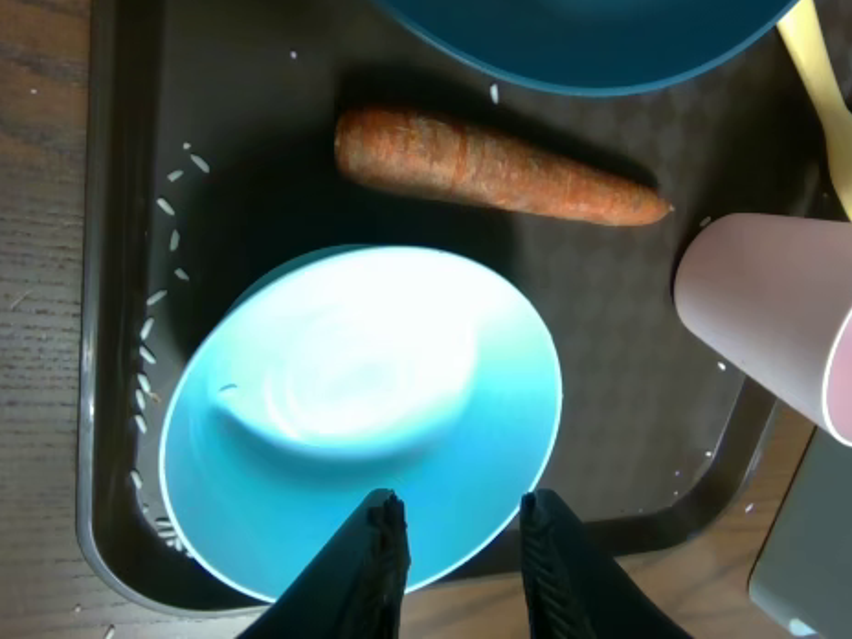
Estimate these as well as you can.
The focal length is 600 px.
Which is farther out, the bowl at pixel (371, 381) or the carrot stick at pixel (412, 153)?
It's the bowl.
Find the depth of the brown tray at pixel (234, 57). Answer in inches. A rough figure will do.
Depth: 7 inches.
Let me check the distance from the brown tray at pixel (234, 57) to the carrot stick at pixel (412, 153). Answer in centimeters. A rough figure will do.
That's roughly 6 centimeters.
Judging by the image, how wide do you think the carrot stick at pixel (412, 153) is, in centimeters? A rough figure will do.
About 2 centimeters across.
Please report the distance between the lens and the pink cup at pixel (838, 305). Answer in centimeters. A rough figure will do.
Maybe 18 centimeters.
